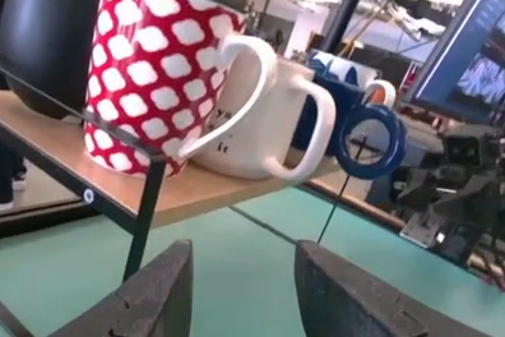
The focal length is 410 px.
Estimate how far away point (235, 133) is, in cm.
28.2
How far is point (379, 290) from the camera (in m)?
0.075
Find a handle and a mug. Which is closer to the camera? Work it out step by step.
Handle: at (296, 174), depth: about 27.9 cm
Mug: at (168, 41), depth: about 20.7 cm
Compare the depths: 20.7 < 27.9
Closer to the camera: mug
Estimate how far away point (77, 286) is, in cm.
36.7
